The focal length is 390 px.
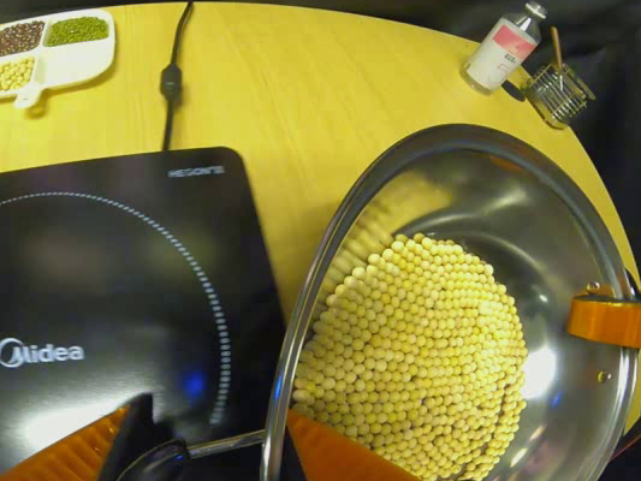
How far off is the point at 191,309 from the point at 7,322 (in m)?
0.104

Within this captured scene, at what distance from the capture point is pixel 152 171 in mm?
218

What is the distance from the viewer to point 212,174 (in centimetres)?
23.2

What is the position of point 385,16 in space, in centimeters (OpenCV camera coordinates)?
(13.1, -38.5, 50.0)

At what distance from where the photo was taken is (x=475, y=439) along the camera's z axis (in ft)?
0.605

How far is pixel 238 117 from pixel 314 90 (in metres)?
0.096

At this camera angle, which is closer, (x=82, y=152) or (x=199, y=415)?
(x=199, y=415)

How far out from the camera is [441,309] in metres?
0.215

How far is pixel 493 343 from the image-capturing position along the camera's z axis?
0.220 metres

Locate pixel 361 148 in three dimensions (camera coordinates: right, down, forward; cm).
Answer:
(4.2, -9.7, 35.5)

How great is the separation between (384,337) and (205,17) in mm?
421

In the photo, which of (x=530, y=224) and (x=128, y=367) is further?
(x=530, y=224)

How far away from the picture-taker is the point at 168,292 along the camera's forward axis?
19.1 cm

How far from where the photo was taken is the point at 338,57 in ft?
1.330

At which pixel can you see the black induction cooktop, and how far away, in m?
(46,295), 0.163 m

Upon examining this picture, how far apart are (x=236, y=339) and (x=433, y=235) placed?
13.5 cm

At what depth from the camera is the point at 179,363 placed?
177mm

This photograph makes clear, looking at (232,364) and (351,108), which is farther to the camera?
(351,108)

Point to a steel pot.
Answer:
(552, 223)
